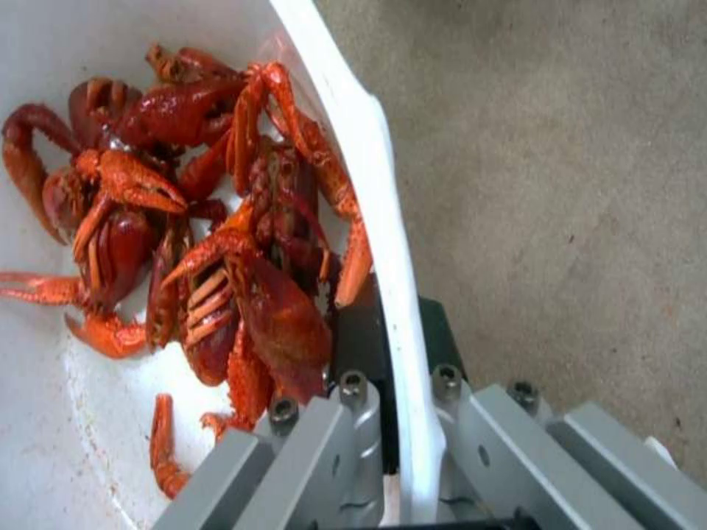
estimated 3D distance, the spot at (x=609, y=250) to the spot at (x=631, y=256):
3.3cm
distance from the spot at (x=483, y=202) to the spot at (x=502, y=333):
19.0cm
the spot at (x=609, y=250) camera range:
61.2cm
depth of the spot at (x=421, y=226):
71.3cm
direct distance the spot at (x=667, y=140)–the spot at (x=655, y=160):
2.7cm
